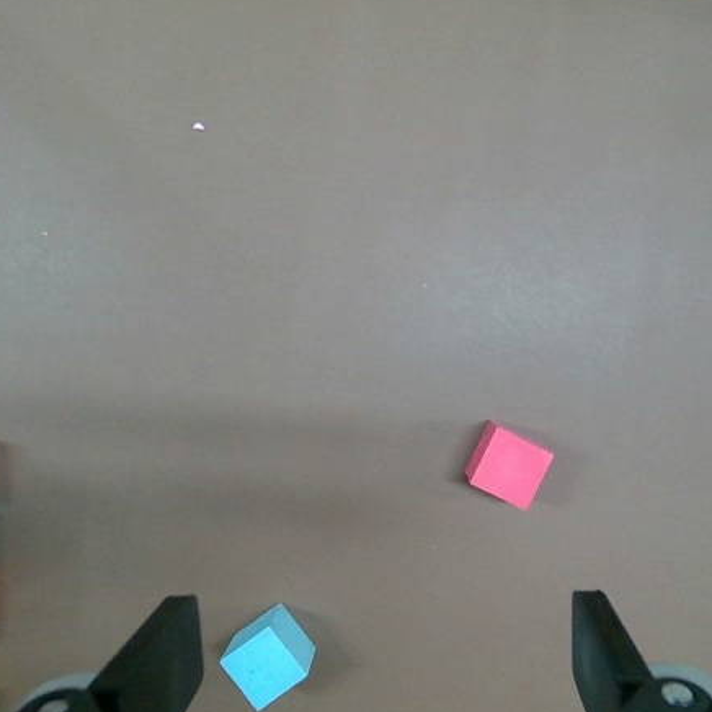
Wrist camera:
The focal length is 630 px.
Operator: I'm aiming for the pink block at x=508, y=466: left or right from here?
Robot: Right
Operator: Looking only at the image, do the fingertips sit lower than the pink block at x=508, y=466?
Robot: Yes
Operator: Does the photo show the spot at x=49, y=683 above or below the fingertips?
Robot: Below
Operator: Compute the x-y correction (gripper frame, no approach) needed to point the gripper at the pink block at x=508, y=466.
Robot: Right by 87 mm, down by 77 mm
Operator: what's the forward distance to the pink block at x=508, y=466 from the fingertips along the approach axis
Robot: Approx. 412 mm
